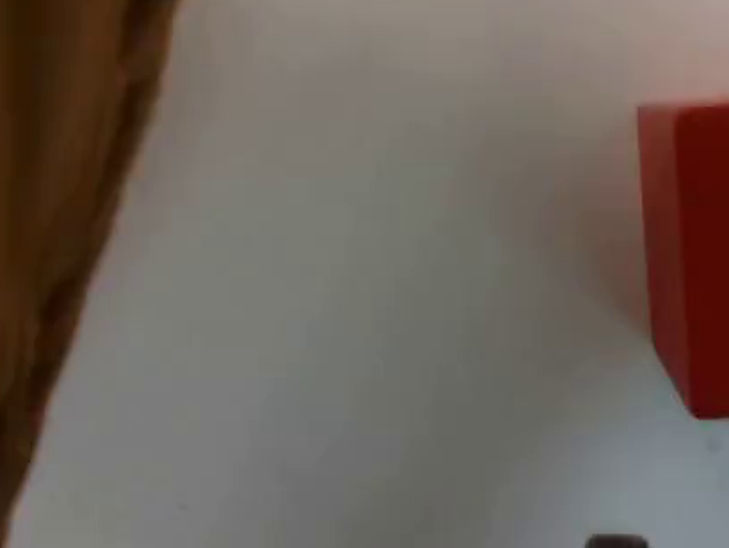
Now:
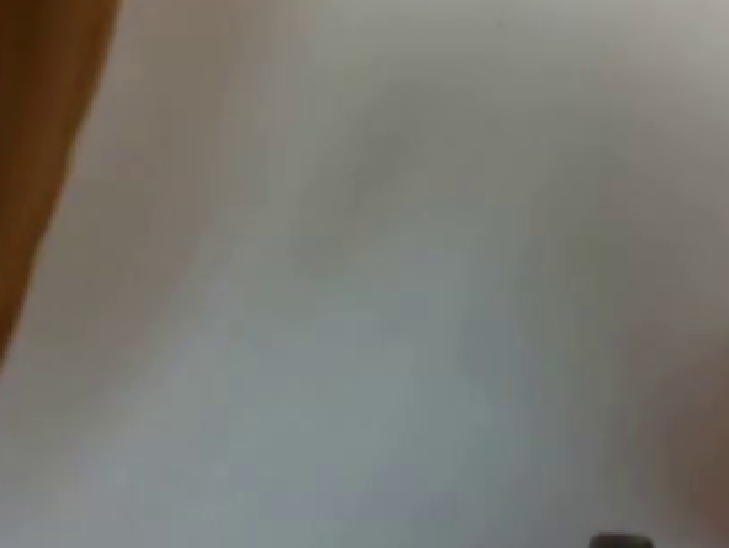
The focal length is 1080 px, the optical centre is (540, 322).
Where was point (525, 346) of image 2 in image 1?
[448, 138]
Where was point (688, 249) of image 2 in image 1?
[570, 51]
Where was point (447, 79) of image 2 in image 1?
out of view
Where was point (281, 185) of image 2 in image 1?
[245, 19]
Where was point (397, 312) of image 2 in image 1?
[345, 117]
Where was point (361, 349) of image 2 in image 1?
[318, 150]
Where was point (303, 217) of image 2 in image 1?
[264, 44]
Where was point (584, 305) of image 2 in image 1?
[492, 102]
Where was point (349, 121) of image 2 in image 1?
out of view
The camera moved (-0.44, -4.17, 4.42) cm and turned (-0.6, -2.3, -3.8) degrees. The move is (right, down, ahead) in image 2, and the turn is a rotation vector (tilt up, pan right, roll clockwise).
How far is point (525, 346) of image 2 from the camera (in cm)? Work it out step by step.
In image 1: (448, 138)
Lens distortion: small
Without the rotation = (448, 138) rotated by (0.6, 2.3, 3.8) degrees = (504, 123)
Parallax in y = 123 - 346 = -223 px
Pixels from centre = 123 - 322 = -199 px
Depth = (focal length · move down - pixels from centre · move ahead) / parallax = (1080 · (-4.17) - (-199) · 4.42) / (-223) = (-4503.6 - (-879.58)) / (-223) = -3624.02 / (-223) = 16.3 cm
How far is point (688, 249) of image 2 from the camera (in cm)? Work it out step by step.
In image 1: (570, 51)
Lens distortion: small
Without the rotation = (570, 51) rotated by (0.6, 2.3, 3.8) degrees = (632, 42)
Parallax in y = 42 - 249 = -207 px
Pixels from centre = 42 - 322 = -280 px
Depth = (focal length · move down - pixels from centre · move ahead) / parallax = (1080 · (-4.17) - (-280) · 4.42) / (-207) = (-4503.6 - (-1237.6)) / (-207) = -3266 / (-207) = 15.8 cm
